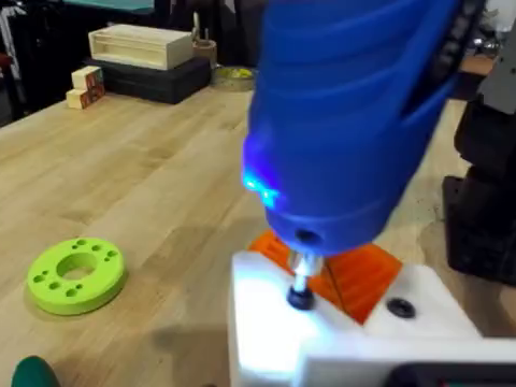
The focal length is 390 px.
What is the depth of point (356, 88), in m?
0.09
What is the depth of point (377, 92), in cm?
9.2
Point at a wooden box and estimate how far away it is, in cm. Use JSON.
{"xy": [146, 47], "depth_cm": 77.0}
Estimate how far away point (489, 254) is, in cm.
41.5
